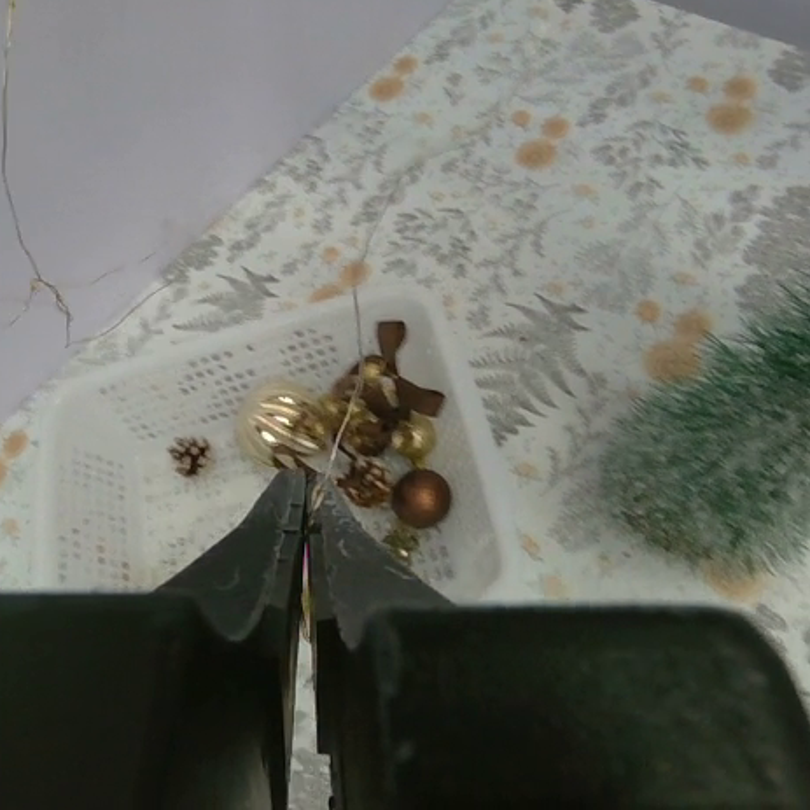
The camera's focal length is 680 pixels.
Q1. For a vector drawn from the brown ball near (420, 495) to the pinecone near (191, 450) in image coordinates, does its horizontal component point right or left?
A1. Left

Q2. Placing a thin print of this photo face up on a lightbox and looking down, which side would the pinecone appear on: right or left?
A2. Left

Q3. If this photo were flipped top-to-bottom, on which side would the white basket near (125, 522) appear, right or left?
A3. Left

